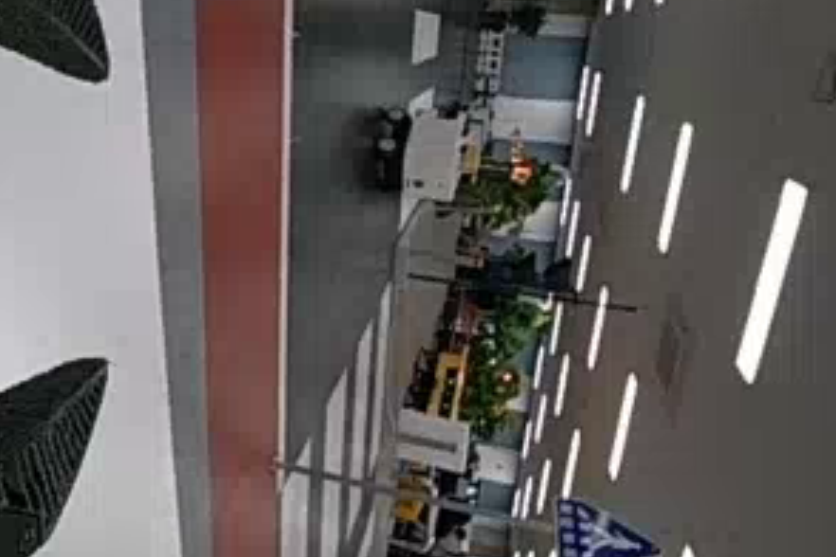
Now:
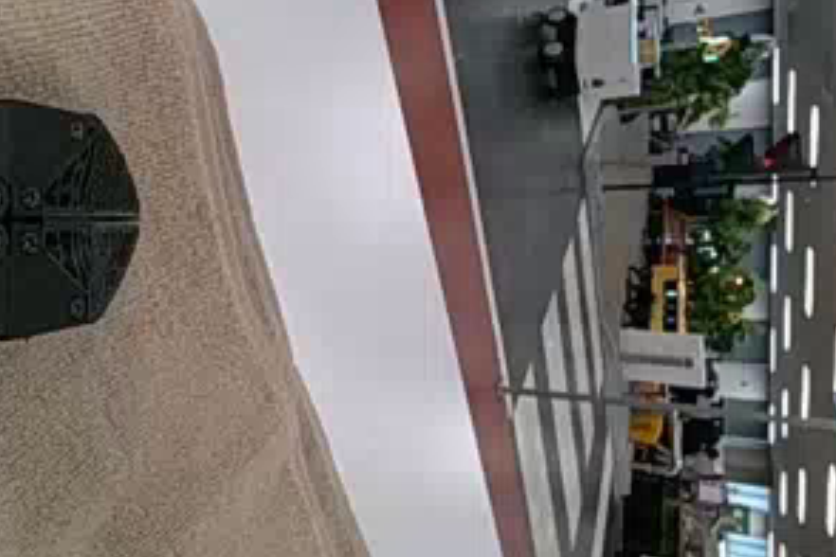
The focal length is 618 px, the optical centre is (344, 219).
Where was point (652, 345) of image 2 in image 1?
[425, 428]
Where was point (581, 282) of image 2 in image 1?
[373, 361]
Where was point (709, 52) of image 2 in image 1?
[515, 175]
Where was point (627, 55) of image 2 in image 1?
[447, 164]
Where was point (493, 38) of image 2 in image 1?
[334, 124]
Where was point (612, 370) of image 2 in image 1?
[387, 449]
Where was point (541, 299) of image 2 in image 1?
[333, 374]
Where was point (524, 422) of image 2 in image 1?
[293, 497]
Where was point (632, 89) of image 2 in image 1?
[447, 194]
